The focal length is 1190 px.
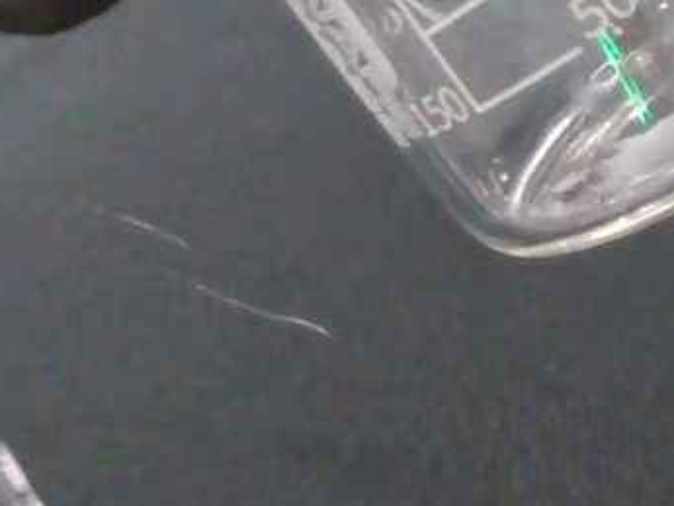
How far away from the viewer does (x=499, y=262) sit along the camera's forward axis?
35.4 cm

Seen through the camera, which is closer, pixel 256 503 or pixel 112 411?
pixel 256 503

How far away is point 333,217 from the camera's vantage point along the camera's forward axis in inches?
15.60

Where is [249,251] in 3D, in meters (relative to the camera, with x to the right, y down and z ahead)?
(-0.029, -0.001, 0.392)

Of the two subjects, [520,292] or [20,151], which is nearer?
[520,292]

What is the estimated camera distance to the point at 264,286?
0.373 meters

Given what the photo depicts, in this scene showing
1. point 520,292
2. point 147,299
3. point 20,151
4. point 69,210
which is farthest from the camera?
point 20,151

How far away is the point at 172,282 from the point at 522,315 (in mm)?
120

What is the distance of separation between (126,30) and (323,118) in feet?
0.512

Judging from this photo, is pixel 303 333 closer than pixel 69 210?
Yes

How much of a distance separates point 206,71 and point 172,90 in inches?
0.70

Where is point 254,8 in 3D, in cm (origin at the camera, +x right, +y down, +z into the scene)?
(-3.7, -11.0, 55.5)

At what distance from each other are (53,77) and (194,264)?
0.620 ft

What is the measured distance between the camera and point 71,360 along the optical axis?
14.44 inches

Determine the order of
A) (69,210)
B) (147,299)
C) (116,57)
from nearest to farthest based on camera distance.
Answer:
(147,299) → (69,210) → (116,57)

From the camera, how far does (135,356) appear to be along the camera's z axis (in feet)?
1.182

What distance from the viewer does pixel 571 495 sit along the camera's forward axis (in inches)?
10.72

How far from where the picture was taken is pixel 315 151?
43.5 centimetres

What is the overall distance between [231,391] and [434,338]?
59 mm

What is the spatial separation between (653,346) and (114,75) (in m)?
0.304

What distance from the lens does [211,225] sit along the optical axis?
16.19 inches

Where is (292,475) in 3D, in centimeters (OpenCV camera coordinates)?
(-1.1, 5.7, 30.1)

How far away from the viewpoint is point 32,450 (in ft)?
1.103
